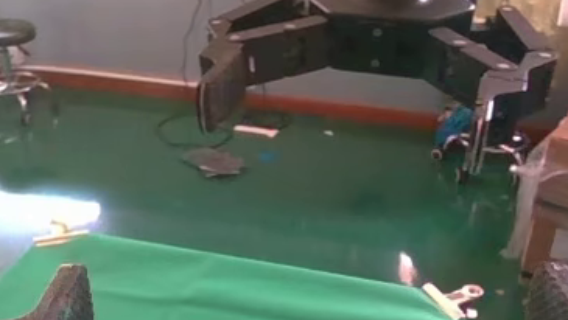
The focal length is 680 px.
- Depth of the point at (223, 66) from the viewer?
(A) 0.842 m
(B) 0.432 m
- B
- Camera-to-point at (385, 11) range?
(A) 0.213 m
(B) 0.317 m
(C) 0.472 m
(D) 0.703 m
- C
- Nearer to camera: the point at (399, 89), or the point at (542, 62)?
(A) the point at (542, 62)
(B) the point at (399, 89)
- A
- what is distance between the point at (223, 66) and the point at (385, 11)
(A) 0.490 m
(B) 0.120 m
(C) 0.306 m
(D) 0.192 m
- B
- Report the depth value at the point at (386, 58).
(A) 0.714 m
(B) 0.481 m
(C) 1.061 m
(D) 1.576 m
- B
